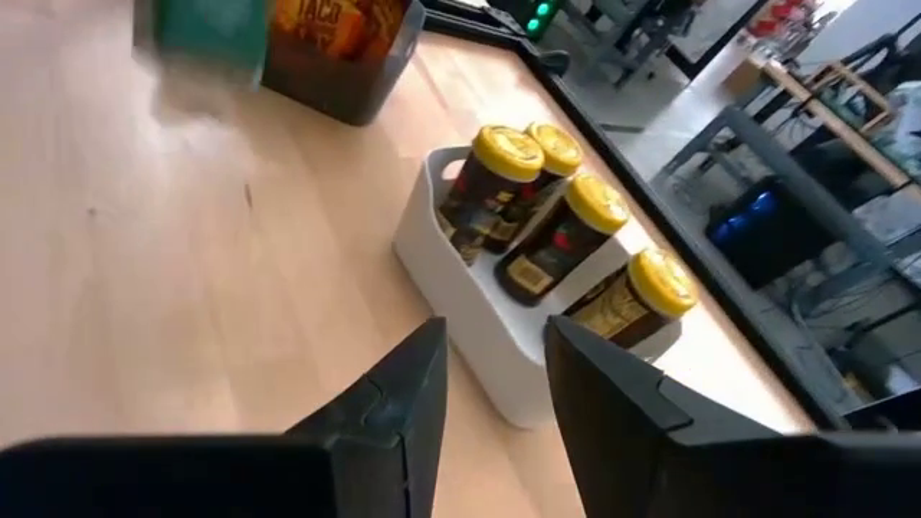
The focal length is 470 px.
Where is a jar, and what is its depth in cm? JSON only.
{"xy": [590, 215], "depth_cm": 31.4}
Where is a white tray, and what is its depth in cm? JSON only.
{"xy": [494, 325], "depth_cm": 29.2}
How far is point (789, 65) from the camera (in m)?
2.899
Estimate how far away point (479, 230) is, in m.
0.337
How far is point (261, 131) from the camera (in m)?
0.375
